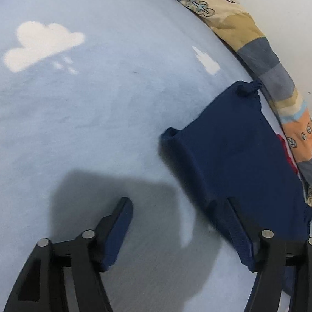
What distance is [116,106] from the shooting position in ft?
0.512

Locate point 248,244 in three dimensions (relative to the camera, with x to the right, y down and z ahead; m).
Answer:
(0.043, 0.043, 0.064)

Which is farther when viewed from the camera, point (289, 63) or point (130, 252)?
point (289, 63)

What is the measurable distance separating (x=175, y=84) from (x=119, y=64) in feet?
0.265

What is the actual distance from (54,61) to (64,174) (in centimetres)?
11.7

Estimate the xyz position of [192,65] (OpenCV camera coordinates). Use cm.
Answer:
(6.0, -15.8, 26.1)

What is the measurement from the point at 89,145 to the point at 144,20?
10.32 inches

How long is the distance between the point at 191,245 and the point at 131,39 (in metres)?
0.271

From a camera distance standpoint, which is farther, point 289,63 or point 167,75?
point 289,63

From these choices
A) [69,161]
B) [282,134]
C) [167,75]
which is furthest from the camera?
[282,134]

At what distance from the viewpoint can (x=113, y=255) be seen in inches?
3.08

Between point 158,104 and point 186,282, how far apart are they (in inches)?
7.59

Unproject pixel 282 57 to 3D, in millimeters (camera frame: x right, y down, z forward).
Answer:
(721, -594, 657)

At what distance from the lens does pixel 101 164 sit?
0.430 feet

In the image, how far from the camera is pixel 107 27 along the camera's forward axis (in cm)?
18.3

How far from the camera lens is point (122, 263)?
0.362ft

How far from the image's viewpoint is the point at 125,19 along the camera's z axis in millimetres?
210

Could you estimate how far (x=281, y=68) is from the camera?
1.271 ft

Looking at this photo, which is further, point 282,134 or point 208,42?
point 282,134

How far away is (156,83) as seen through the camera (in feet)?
0.641

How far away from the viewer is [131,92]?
0.171 metres

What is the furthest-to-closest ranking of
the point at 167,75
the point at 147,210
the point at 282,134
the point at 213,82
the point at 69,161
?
the point at 282,134
the point at 213,82
the point at 167,75
the point at 147,210
the point at 69,161

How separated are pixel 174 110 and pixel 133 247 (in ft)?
0.509
